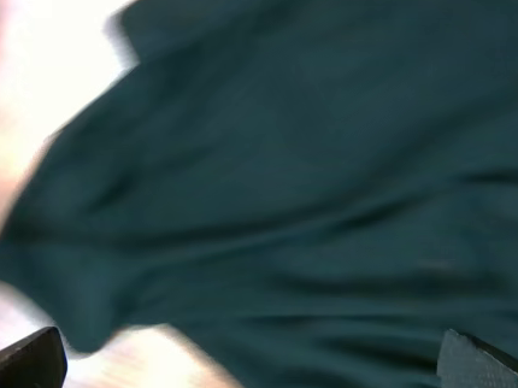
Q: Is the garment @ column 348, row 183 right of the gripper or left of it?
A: right
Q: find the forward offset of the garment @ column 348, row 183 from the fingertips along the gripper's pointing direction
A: 194 millimetres
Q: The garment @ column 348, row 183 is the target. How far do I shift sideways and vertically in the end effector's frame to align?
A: right 63 millimetres / down 33 millimetres
